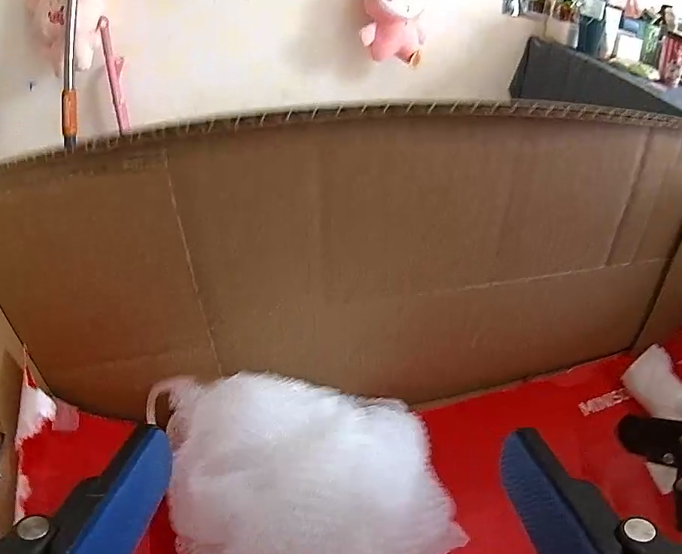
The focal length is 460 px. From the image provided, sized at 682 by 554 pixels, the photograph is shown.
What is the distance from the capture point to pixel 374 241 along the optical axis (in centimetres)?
14.0

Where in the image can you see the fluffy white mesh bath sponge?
(304, 496)

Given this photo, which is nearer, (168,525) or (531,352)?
(168,525)

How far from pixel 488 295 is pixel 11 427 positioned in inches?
6.76

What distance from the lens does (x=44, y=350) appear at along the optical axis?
0.133 metres

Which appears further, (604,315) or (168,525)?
(604,315)

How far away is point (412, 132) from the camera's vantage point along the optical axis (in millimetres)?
121

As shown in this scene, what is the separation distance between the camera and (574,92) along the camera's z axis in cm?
99.3

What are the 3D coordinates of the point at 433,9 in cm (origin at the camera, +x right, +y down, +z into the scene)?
(23.7, -68.5, 103.0)

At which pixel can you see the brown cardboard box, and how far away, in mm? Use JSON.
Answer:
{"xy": [376, 248], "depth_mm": 142}

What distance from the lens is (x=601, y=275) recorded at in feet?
0.589

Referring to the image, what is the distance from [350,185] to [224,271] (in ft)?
0.145

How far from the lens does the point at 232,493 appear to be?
113 mm

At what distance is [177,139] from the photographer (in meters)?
0.107

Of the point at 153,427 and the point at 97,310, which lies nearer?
the point at 153,427

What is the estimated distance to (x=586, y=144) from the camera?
0.136 m

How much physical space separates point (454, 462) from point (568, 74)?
1142 mm

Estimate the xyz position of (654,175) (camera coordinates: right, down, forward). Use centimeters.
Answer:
(12.5, -4.3, 15.2)

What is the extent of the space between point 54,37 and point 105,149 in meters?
0.986
